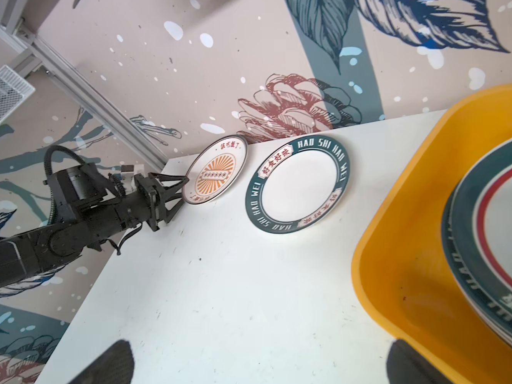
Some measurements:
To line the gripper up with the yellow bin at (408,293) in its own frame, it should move 151 millimetres right and 103 millimetres down.
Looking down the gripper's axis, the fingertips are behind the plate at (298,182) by 328 millimetres.
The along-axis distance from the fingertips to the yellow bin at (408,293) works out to 130 millimetres.
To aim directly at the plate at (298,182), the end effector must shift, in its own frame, down.
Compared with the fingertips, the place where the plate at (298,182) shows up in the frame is higher.
